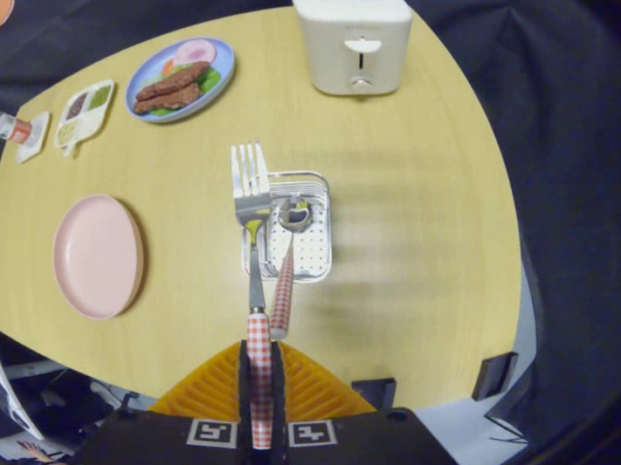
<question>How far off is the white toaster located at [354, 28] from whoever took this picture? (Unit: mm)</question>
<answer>205 millimetres</answer>
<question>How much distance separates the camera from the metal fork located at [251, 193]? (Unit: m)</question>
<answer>0.159 metres</answer>
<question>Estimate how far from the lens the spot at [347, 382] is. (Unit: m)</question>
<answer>0.301 metres</answer>
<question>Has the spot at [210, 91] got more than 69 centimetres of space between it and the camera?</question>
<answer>nope</answer>
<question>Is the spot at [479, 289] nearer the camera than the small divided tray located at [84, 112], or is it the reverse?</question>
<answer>the spot at [479, 289]</answer>
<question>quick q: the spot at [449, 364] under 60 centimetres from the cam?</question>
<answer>yep</answer>
